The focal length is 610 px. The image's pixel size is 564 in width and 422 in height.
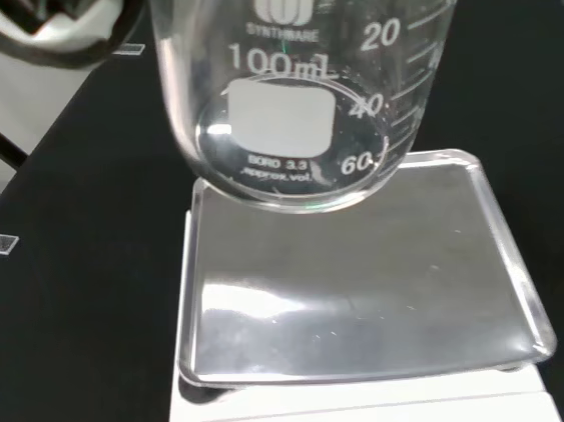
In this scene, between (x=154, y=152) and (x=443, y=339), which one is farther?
(x=154, y=152)

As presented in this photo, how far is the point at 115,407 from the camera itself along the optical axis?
1.049 feet

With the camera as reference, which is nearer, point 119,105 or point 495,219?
point 495,219

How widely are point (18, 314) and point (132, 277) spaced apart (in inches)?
2.78

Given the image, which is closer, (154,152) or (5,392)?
(5,392)

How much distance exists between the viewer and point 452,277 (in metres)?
0.338

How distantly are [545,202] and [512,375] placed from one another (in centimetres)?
14.4

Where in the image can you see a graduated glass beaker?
[291, 84]

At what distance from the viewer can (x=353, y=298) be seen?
0.333 meters

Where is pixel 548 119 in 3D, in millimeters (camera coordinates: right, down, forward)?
(200, -69, 464)

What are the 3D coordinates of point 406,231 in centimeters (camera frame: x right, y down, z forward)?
(7.4, 1.2, 36.4)

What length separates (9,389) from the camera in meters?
0.336

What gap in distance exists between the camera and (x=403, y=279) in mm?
340

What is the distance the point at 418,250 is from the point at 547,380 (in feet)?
0.308

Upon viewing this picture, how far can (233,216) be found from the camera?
0.384 metres

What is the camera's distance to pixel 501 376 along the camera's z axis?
30.5cm

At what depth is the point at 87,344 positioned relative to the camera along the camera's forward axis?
1.146ft
